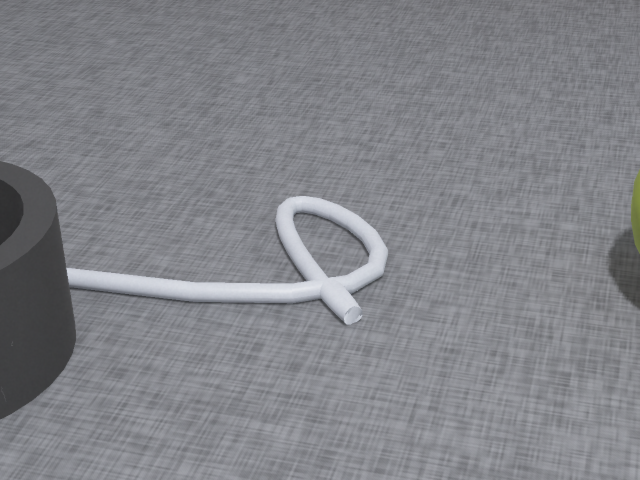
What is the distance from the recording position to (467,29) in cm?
62.2

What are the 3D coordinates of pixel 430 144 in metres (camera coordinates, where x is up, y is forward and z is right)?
(0.042, 0.494, 0.049)

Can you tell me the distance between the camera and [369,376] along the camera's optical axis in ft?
1.144

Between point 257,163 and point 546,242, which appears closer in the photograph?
point 546,242

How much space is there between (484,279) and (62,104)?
24.7 centimetres

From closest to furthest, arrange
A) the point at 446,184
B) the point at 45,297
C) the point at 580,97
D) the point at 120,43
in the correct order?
the point at 45,297
the point at 446,184
the point at 580,97
the point at 120,43

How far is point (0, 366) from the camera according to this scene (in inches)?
12.88

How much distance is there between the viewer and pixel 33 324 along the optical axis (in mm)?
334

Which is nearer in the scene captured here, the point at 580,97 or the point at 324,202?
the point at 324,202

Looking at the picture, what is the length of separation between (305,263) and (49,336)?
9.6cm

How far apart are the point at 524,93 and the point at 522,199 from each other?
11.0 centimetres

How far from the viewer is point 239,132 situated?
509mm

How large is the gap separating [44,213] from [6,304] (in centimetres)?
3.5

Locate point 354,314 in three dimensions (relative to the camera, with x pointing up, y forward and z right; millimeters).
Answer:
(-25, 372, 11)

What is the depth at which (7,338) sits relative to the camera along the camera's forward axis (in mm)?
326

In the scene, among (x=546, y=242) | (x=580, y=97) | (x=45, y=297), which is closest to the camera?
(x=45, y=297)

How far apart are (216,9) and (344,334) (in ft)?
1.128

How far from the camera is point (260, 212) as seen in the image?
44.3 cm

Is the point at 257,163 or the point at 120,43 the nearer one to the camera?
the point at 257,163

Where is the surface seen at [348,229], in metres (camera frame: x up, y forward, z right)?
(0.004, 0.425, 0.011)

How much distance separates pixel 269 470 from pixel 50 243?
9.6 centimetres

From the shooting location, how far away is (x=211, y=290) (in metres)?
0.383

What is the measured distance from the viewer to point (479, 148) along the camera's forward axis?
489mm
